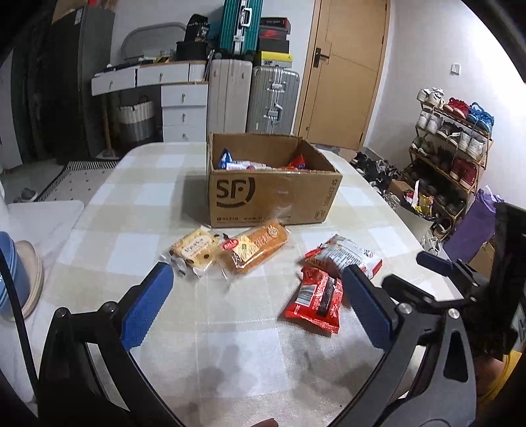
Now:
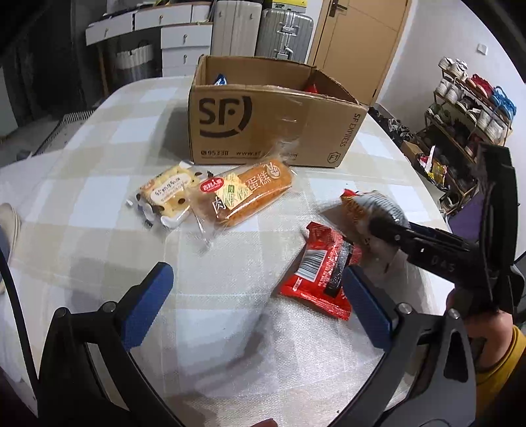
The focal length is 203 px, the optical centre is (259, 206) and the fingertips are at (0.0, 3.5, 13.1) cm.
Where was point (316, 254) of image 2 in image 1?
[309, 288]
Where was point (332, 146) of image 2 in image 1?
[317, 206]
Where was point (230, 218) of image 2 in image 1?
[245, 267]
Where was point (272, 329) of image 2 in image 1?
[279, 344]
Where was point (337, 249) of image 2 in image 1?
[324, 283]
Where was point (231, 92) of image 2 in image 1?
[240, 175]
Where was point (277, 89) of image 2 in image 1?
[273, 170]
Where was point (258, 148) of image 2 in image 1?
[260, 214]
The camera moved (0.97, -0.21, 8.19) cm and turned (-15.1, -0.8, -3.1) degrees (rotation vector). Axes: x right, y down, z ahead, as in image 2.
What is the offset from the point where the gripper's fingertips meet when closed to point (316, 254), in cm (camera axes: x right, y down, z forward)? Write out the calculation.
Match in image 1: (309, 288)
Lens distortion: too large to triangulate
Depth ≈ 18.4 cm
Right of the camera ≈ 5.5 cm
Down from the camera ≈ 4.6 cm
Offset = (right, down, depth) - fingertips = (5.5, 4.6, 18.4) - (0.0, 3.5, 13.1) = (5.5, 1.1, 5.3) cm
If I closed now, would that point be between the fingertips? no
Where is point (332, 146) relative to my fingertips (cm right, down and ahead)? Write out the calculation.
Match in image 1: (317, 206)
Lens distortion: too large to triangulate
Depth ≈ 25.8 cm
Right of the camera ≈ 10.1 cm
Down from the camera ≈ -8.2 cm
Offset = (right, down, depth) - fingertips = (10.1, -8.2, 25.8) - (0.0, 3.5, 13.1) = (10.1, -11.7, 12.7) cm
If I closed now, would that point be between the fingertips? no
